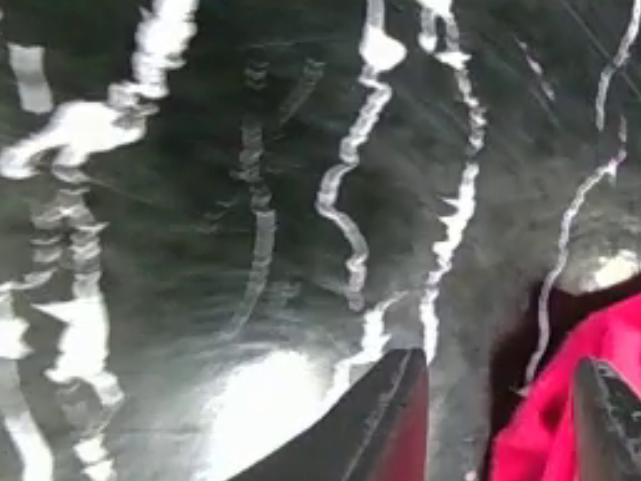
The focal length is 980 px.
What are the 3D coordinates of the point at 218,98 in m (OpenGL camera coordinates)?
(-0.018, 0.027, -0.190)

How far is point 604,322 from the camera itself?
0.663ft

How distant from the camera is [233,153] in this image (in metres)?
0.193

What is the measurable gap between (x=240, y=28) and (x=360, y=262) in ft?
0.169

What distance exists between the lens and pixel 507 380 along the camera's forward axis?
21.4 cm

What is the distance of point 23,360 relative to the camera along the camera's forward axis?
192 mm

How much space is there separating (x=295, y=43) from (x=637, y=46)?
7.5 centimetres

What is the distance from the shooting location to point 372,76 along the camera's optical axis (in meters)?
0.195

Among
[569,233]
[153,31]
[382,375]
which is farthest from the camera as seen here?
[569,233]

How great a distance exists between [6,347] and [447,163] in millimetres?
91

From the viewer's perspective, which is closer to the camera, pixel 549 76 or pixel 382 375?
pixel 382 375

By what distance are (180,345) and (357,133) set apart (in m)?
0.054

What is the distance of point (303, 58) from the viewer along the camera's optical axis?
192mm

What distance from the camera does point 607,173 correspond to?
8.26 inches

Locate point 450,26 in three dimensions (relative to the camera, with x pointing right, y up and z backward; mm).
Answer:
(26, 43, -196)

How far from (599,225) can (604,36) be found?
0.137ft

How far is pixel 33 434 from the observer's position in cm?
19.5

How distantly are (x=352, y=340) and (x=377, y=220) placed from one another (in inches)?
1.01

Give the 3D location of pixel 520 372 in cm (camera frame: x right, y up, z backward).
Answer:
(4.5, -3.0, -21.5)

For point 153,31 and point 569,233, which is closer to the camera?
point 153,31

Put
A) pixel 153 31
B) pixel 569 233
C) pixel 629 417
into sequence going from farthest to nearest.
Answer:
pixel 569 233
pixel 153 31
pixel 629 417

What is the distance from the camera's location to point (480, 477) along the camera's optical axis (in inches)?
8.56
